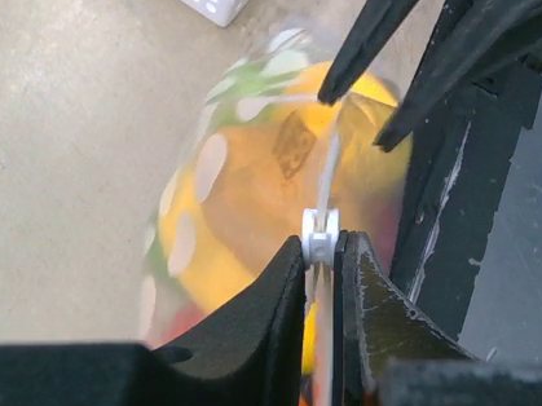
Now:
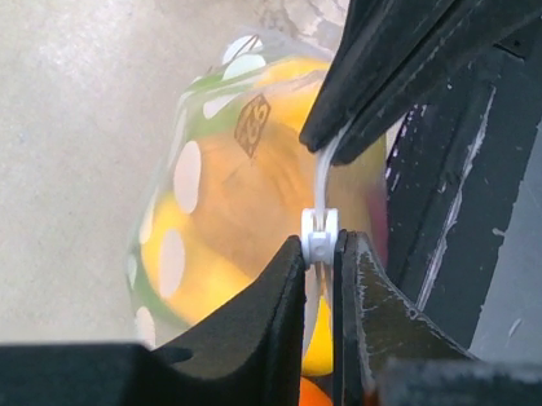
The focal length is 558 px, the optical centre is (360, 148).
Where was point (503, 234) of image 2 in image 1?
[479, 264]
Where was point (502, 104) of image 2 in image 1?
[477, 138]
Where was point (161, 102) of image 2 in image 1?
[145, 131]
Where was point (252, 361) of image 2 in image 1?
on the gripper
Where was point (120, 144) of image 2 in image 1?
[104, 171]
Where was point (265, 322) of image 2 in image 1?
on the gripper
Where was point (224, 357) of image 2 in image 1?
on the gripper
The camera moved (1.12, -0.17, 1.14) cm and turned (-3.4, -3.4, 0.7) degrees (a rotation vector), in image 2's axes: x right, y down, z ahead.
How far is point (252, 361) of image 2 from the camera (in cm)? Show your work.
Match in image 1: it moves with the camera, so can't triangulate
Depth ≈ 6.7 cm
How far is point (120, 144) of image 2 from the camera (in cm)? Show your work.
Match in image 1: (104, 171)
Lens distortion: small
With the camera's turn undone = (104, 171) rotated by (3.4, 3.4, -0.7) degrees = (143, 141)
Shift in x = 143 − 120 = 23 px
Pixels from centre = 143 − 360 = -217 px
Depth = (focal length × move right − pixels from centre × move ahead) / shift = (558 × 1.12 − (-217) × 1.14) / 23 = (624.96 − (-247.38)) / 23 = 872.34 / 23 = 37.9 cm
